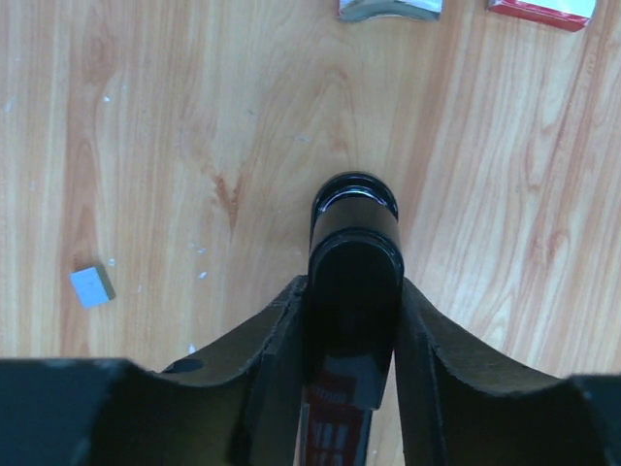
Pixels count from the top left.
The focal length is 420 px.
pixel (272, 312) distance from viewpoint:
109 millimeters
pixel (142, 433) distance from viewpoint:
40 millimeters
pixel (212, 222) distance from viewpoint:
187 millimeters
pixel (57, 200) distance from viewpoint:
191 millimeters
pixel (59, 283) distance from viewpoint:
199 millimeters
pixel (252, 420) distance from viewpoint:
66 millimeters
